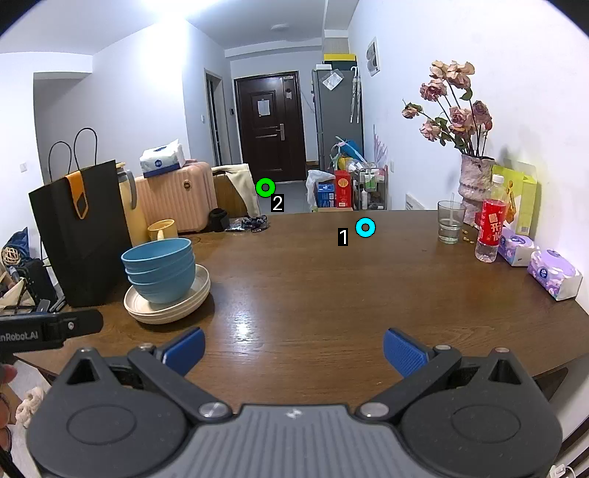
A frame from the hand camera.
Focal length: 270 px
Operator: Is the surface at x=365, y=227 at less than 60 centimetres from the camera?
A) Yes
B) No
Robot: B
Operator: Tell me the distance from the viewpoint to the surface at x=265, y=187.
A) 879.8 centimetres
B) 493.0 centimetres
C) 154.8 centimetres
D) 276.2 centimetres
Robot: B
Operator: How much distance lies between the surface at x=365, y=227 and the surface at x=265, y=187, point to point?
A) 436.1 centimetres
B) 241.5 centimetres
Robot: A
